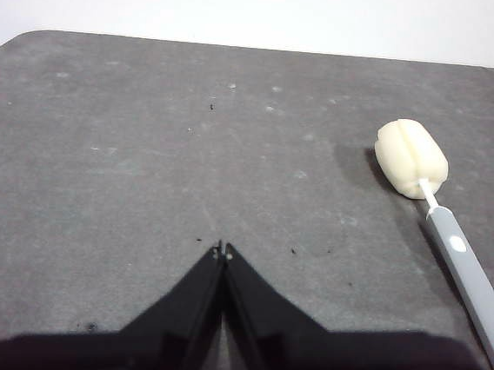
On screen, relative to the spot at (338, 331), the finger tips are higher.
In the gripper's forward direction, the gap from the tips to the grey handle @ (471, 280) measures 11 centimetres.
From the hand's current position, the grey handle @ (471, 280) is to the right.
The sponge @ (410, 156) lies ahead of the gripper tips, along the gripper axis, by 23 centimetres.
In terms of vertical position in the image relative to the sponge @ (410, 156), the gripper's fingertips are further down.
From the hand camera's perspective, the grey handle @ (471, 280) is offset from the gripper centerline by 9 centimetres down.
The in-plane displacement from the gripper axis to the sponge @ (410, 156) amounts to 17 centimetres right and 4 centimetres down.
